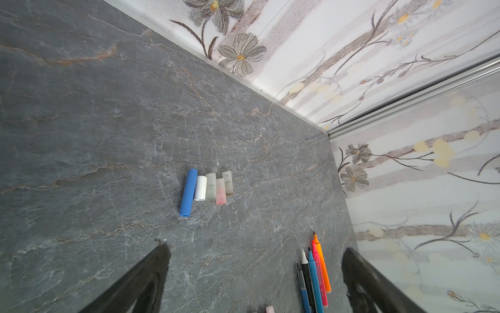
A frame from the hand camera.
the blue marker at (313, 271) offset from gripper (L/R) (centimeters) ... right 12.6
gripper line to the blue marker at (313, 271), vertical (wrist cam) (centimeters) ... down 28.8
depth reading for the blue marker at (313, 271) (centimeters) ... 37.4
